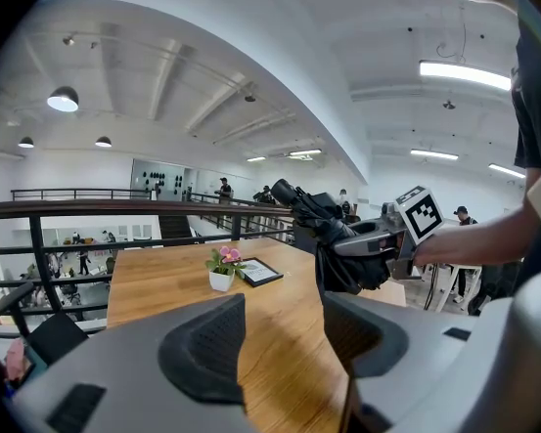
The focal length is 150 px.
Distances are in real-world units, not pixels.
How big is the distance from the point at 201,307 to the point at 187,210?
88.5 cm

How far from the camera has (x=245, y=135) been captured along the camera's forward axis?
4.923m

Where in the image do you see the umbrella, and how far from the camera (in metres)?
(314, 215), 0.241 metres

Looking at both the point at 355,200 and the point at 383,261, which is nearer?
the point at 383,261

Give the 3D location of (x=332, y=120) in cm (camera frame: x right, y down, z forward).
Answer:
(86.2, -140.5, 182.8)

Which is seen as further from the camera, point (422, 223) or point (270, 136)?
point (270, 136)

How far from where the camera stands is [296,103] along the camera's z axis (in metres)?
1.332

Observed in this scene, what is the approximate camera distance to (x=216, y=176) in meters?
5.494

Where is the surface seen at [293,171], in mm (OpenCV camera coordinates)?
(900, -1773, 5616)

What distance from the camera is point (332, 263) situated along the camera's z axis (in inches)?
9.19

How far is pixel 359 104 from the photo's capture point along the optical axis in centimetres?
243.7

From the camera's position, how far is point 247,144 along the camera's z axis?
5519 mm

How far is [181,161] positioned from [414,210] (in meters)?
6.500

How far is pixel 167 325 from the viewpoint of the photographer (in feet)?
0.167

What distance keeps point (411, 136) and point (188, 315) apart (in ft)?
16.603

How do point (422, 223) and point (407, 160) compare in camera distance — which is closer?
point (422, 223)

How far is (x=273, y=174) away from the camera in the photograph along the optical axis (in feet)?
18.846

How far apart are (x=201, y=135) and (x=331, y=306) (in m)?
6.635
